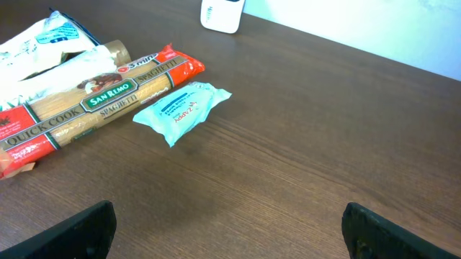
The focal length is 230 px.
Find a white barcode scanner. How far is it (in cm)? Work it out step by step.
Position in the image: (221, 16)
Edge pixels: (201, 16), (240, 16)
Size in the image = 240 − 201 = 39 px
Actual size ≈ 9.0 cm
Depth = focal length × actual size ÷ size in the image = 230 × 9.0 ÷ 39 = 53.1 cm
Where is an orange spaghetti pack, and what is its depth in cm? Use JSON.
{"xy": [45, 123], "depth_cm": 28.8}
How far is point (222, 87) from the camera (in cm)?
42.5
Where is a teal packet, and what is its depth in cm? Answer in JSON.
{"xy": [180, 111], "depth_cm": 32.4}
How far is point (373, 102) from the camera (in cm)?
45.3
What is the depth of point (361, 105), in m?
0.441
